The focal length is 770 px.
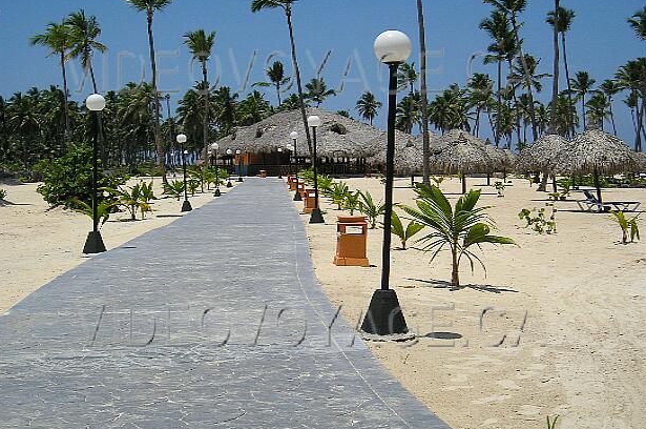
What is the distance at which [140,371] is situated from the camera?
17.6 ft

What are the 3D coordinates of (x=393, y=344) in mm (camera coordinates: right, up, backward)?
(595, -1097, -6493)

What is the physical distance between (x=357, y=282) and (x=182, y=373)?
4.76 metres

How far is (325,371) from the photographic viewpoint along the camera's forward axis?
5374mm

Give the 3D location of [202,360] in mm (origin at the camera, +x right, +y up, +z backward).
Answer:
(-892, -1074, -5669)

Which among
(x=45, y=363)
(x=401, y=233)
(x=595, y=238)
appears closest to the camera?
(x=45, y=363)

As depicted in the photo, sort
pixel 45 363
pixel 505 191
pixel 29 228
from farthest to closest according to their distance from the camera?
pixel 505 191, pixel 29 228, pixel 45 363

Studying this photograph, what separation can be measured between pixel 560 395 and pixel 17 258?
35.9ft

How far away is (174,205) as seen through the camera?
28.8m

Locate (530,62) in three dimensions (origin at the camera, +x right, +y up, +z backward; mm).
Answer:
(19593, 14299, -72314)

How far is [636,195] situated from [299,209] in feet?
60.1

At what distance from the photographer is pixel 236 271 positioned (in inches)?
394

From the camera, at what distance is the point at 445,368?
230 inches

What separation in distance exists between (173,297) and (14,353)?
98.0 inches

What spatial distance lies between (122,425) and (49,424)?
41 centimetres

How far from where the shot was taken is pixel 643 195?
3434 centimetres

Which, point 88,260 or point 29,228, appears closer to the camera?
point 88,260

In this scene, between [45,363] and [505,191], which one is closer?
[45,363]

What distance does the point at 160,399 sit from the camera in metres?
4.75

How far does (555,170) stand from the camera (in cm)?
2845

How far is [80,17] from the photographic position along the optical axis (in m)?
53.2

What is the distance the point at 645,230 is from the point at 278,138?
4666 cm

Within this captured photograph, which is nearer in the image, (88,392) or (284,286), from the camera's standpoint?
(88,392)
